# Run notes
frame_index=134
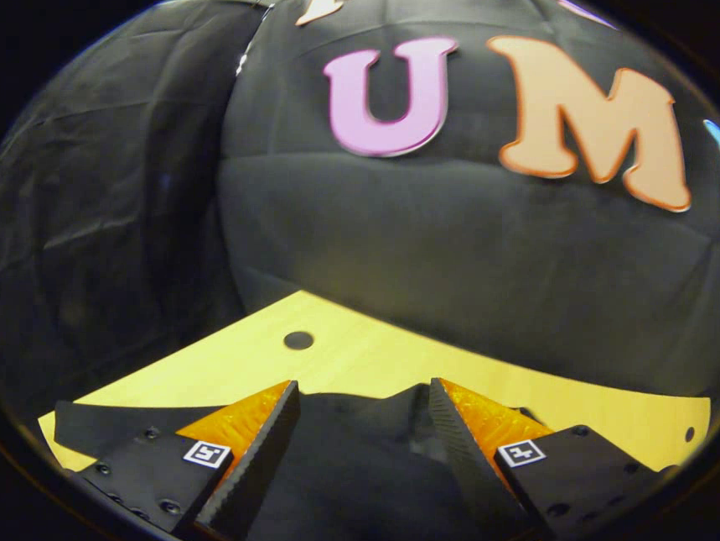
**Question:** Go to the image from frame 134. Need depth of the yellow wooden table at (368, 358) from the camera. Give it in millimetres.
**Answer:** 393 mm

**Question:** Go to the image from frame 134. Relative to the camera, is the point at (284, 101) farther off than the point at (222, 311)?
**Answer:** No

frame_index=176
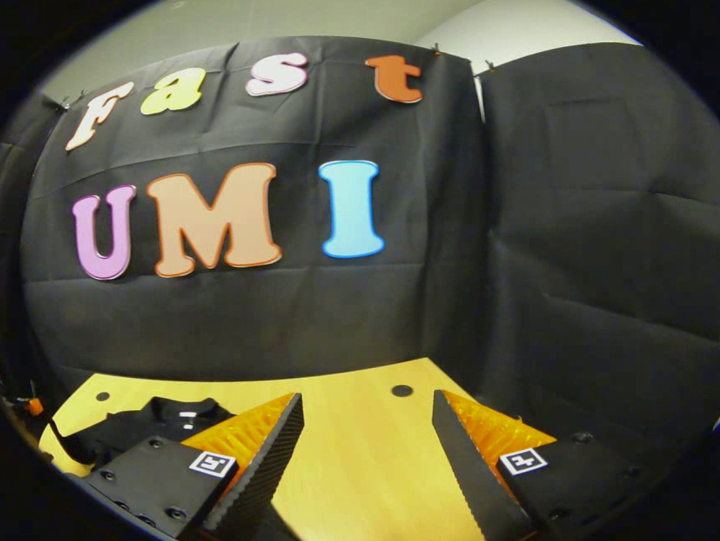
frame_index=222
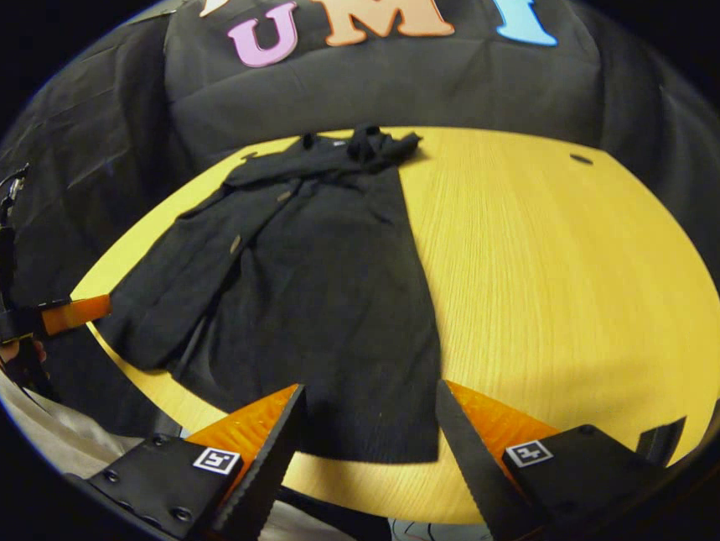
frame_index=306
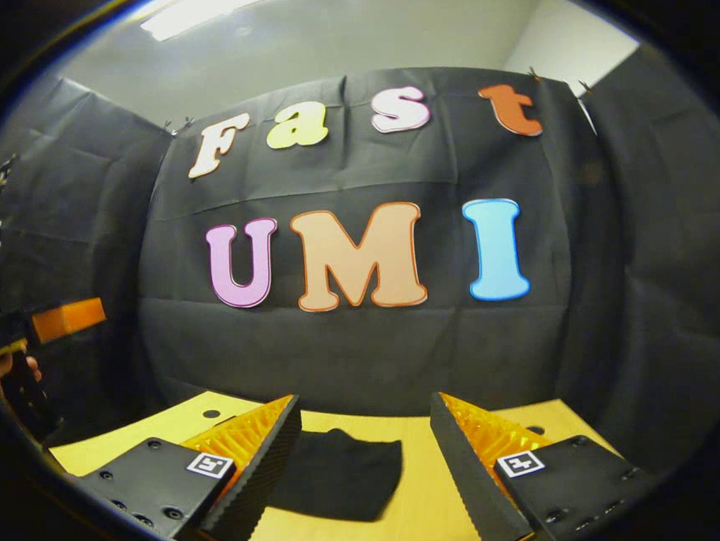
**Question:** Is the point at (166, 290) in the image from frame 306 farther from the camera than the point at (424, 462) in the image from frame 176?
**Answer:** Yes

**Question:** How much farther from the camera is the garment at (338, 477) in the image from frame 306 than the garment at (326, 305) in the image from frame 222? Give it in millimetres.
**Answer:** 148 mm

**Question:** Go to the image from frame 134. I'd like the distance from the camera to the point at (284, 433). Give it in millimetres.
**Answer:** 100 mm

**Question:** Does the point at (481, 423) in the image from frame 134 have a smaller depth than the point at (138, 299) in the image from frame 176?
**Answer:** Yes

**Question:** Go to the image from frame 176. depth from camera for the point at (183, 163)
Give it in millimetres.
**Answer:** 609 mm

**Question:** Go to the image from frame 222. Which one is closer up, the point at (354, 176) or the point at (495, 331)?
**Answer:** The point at (495, 331)

